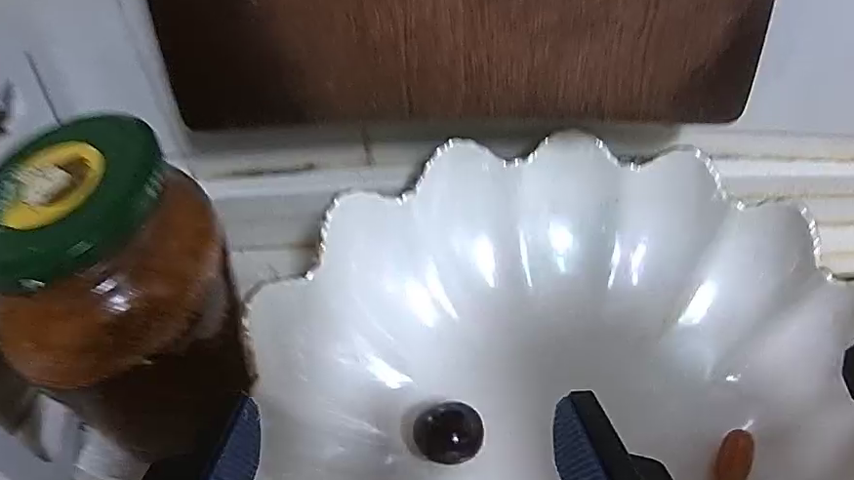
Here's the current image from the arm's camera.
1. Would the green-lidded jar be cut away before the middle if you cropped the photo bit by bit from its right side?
no
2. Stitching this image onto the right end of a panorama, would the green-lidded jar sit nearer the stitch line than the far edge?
yes
